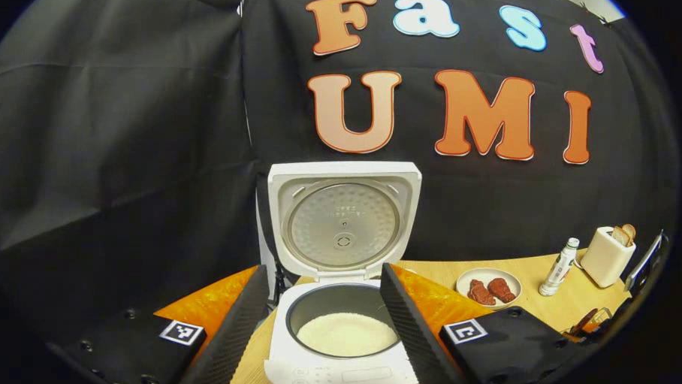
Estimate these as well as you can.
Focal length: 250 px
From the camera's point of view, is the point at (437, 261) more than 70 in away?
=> no
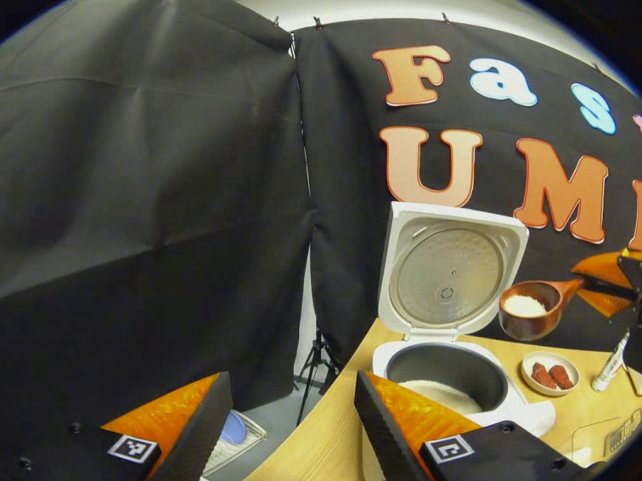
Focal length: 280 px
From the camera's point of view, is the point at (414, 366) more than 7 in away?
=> yes
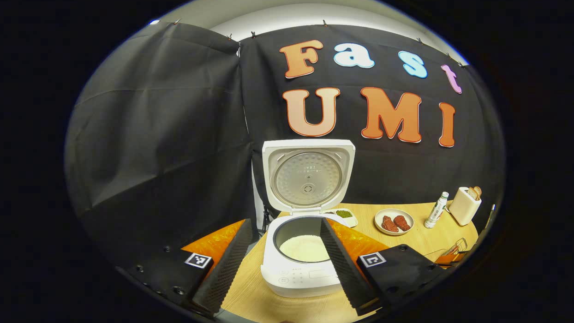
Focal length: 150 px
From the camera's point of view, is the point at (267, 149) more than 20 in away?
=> no
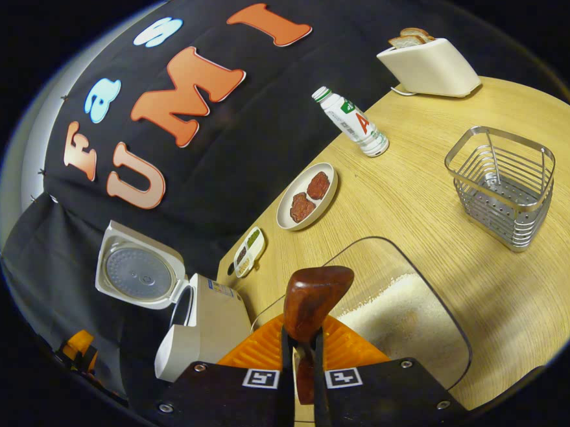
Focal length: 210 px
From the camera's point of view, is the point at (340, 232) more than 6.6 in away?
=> yes
